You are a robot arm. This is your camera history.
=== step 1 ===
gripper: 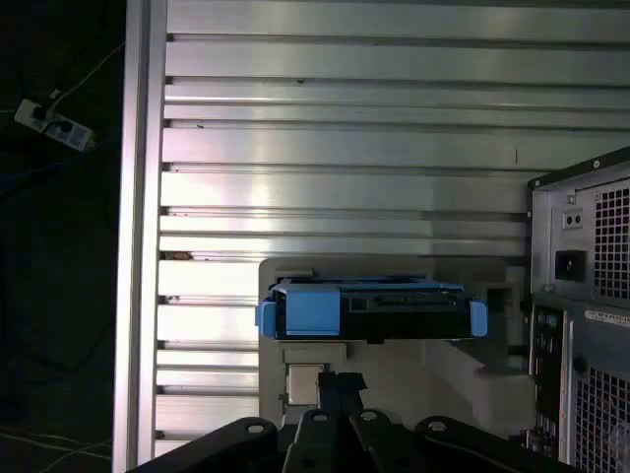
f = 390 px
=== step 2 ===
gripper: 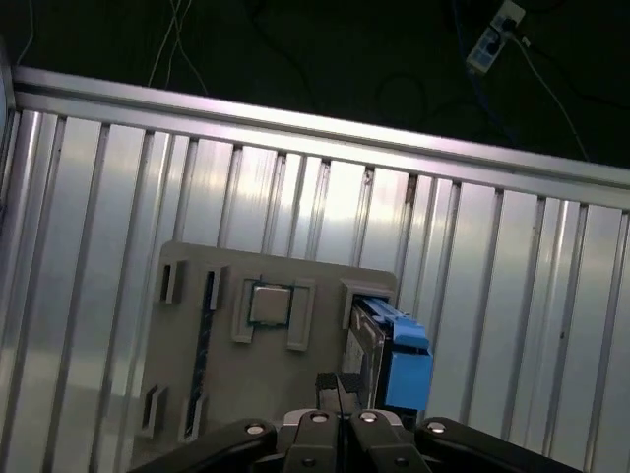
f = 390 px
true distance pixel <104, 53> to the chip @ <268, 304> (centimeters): 120
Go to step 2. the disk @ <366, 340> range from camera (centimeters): 23
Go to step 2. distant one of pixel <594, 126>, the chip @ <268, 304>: pixel <594, 126>
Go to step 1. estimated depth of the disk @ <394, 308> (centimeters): 19
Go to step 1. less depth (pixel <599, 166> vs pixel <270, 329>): pixel <270, 329>
